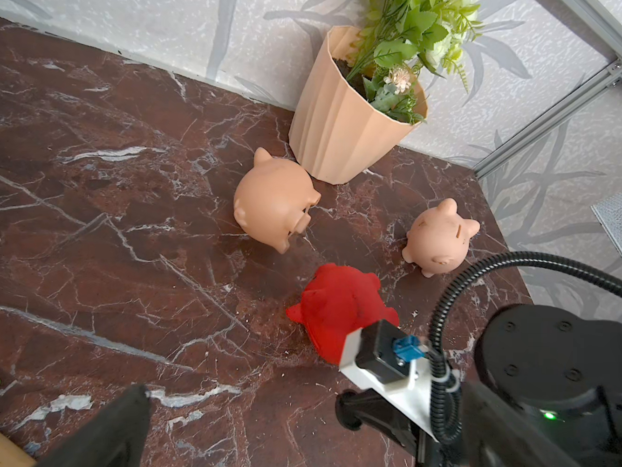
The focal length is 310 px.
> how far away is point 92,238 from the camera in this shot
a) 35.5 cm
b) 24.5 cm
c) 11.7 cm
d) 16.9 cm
a
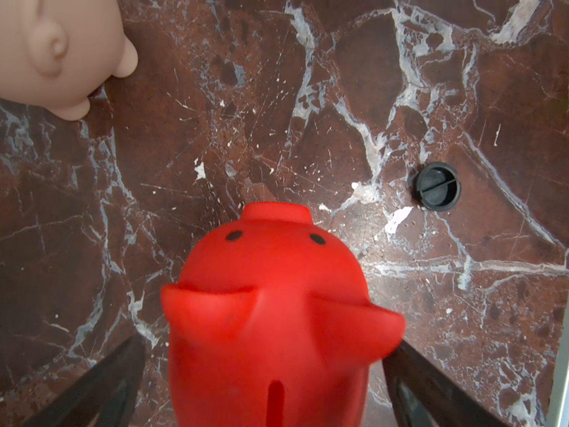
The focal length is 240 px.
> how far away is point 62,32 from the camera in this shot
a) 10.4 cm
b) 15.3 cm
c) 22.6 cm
a
